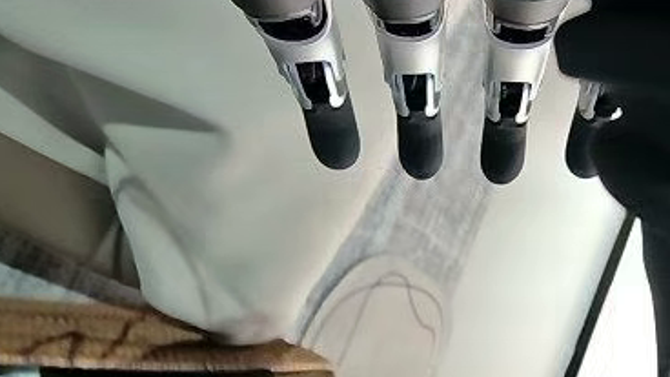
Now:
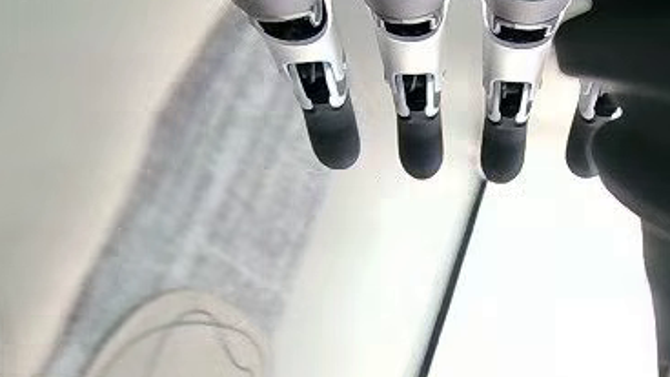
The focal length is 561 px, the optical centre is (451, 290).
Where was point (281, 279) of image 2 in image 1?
[460, 246]
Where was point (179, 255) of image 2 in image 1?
[381, 223]
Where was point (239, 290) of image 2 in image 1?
[427, 255]
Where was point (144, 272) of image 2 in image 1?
[354, 237]
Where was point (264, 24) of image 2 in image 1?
on the gripper
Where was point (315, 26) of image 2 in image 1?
on the gripper
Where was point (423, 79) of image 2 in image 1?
on the gripper
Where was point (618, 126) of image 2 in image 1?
on the gripper
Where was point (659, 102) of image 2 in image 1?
on the gripper
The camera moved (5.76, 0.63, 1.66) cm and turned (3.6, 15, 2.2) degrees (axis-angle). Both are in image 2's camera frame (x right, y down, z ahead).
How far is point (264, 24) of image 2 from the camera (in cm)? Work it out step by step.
Same point in image 1: it moves with the camera, so can't triangulate
Estimated depth ≈ 10.8 cm
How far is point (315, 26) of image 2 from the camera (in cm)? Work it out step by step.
Same point in image 1: it moves with the camera, so can't triangulate
Estimated depth ≈ 11.0 cm
